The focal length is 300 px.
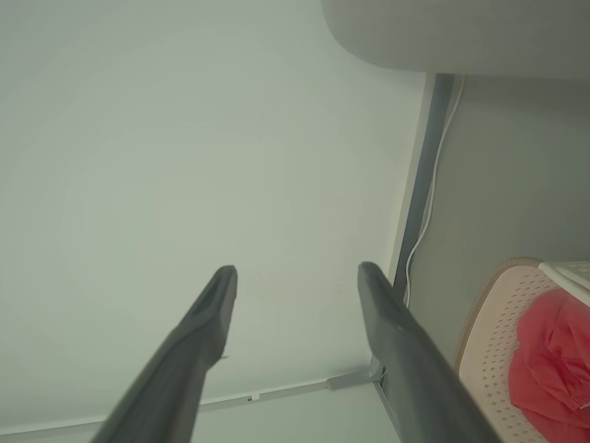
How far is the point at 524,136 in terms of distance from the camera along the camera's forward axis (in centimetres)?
51.1

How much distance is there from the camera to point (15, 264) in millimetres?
624

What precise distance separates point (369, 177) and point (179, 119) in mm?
434

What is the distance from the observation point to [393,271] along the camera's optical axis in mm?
874

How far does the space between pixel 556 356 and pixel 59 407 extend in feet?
3.885

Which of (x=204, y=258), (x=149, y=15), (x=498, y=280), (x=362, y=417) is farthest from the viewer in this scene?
(x=362, y=417)

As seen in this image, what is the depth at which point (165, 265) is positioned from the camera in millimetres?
711

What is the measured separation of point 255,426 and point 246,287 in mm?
461

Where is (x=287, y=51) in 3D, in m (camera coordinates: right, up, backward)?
(-0.014, 0.315, -0.587)

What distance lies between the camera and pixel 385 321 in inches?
3.20

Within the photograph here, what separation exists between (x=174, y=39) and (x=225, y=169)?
240mm

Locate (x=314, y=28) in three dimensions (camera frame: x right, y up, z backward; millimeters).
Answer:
(35, 354, -582)

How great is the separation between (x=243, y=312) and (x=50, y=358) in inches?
20.04

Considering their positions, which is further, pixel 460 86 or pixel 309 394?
pixel 309 394

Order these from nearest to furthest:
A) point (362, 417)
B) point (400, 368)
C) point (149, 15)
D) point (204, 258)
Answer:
point (400, 368), point (149, 15), point (204, 258), point (362, 417)

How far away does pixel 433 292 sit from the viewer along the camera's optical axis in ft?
2.558

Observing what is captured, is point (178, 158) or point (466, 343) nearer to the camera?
point (466, 343)

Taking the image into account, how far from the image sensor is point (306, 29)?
57.9 centimetres

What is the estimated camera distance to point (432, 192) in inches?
30.26

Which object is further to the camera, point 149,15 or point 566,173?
point 149,15

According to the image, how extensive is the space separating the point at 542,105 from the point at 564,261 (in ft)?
0.802

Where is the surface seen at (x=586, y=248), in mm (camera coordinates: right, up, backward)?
(415, -38, -416)

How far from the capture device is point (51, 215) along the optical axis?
1.980 ft
